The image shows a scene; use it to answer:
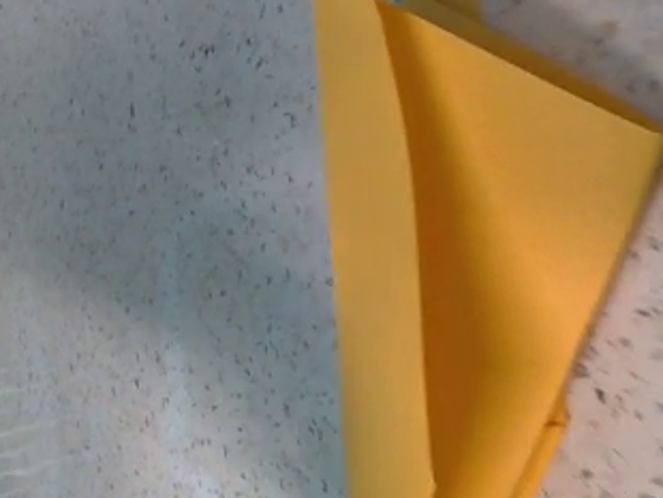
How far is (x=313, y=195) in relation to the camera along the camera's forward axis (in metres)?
0.222

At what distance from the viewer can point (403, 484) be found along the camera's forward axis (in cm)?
16.4

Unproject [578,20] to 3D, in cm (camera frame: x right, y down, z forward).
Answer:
(4.4, -4.1, 14.5)

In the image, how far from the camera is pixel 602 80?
0.465 feet

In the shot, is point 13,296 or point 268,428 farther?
point 13,296

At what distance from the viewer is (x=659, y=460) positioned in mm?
139

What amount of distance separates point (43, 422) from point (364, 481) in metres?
0.323

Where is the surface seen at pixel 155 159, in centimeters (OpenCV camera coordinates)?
(-6.0, -3.1, 30.2)

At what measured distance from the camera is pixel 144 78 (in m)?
0.303

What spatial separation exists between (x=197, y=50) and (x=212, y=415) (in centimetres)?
11.9

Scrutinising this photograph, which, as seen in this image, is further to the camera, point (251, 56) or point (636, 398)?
point (251, 56)

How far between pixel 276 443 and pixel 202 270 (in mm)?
64

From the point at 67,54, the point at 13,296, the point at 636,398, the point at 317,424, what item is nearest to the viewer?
the point at 636,398

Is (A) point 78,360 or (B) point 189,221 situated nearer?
(B) point 189,221

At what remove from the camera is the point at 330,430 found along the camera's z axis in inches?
8.93

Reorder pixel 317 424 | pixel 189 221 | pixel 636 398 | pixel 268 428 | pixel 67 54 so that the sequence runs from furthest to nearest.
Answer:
pixel 67 54, pixel 189 221, pixel 268 428, pixel 317 424, pixel 636 398

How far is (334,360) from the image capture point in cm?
22.2

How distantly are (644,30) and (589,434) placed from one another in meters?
0.074

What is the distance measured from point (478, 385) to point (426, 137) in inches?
1.93

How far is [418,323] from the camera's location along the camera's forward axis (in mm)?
154

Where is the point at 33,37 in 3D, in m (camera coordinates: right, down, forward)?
(-0.132, -0.095, 0.401)

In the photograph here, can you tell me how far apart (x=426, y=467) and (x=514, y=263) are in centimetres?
4.2

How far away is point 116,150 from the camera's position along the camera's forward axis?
33.2 cm
